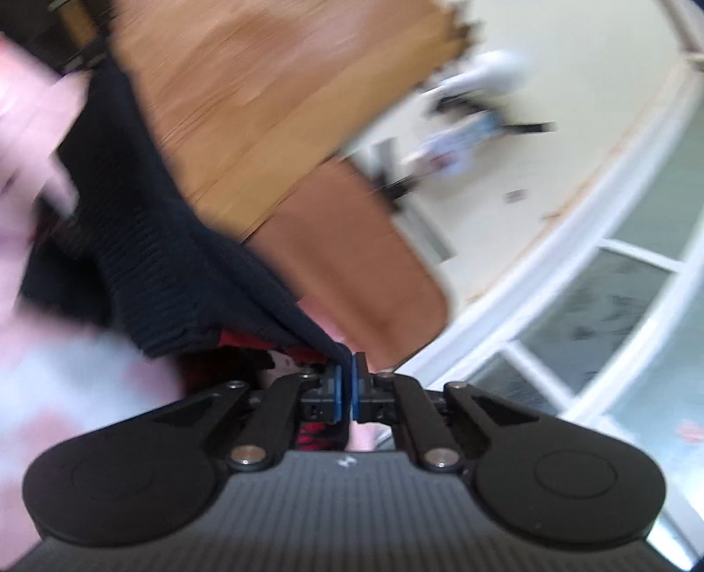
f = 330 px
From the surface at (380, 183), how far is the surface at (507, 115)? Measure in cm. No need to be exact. 26
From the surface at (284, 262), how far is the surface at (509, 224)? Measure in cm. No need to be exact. 35
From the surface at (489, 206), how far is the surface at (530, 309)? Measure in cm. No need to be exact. 17
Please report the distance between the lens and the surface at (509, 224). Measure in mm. 467
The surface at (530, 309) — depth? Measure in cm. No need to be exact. 45
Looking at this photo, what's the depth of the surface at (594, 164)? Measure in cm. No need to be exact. 49
